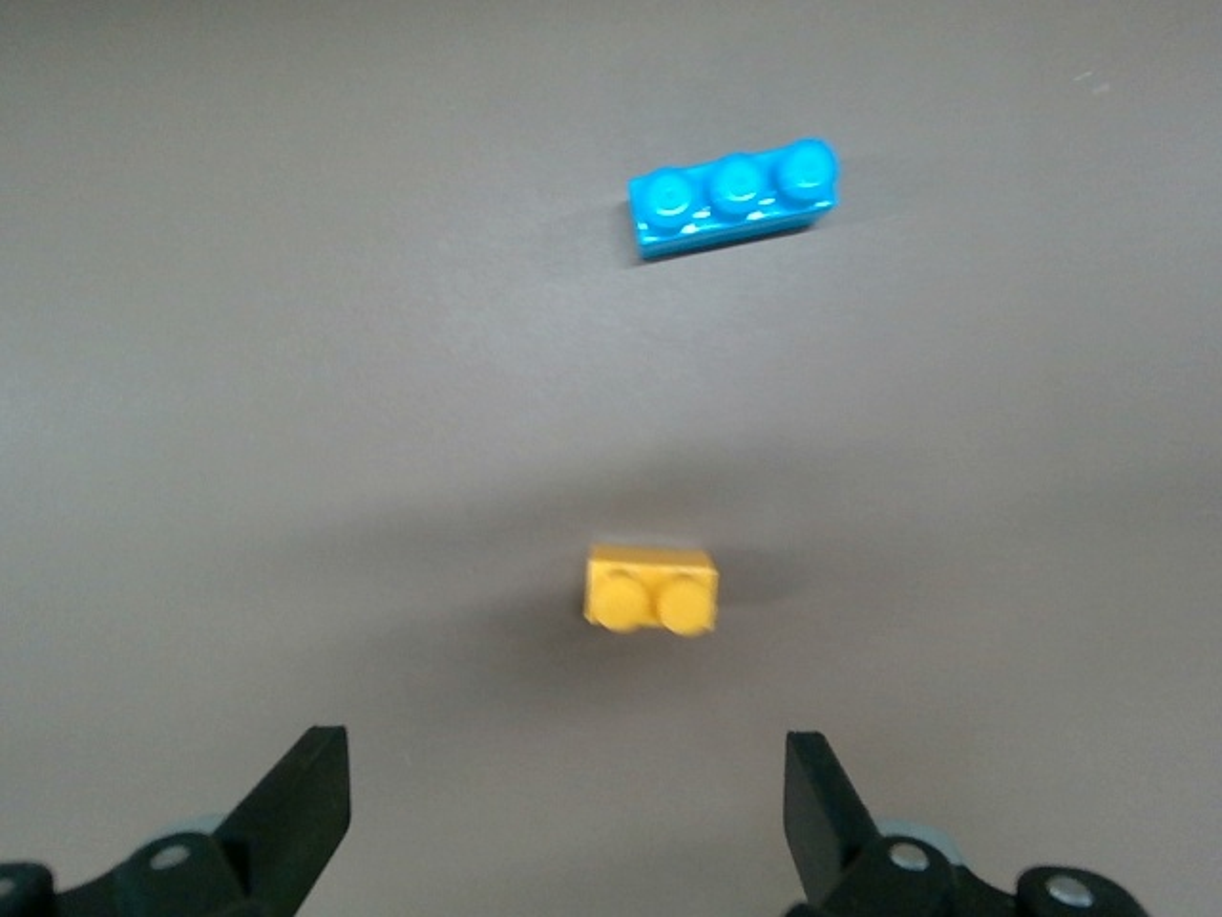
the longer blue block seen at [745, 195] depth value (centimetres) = 32.9
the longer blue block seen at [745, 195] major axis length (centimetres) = 9.3
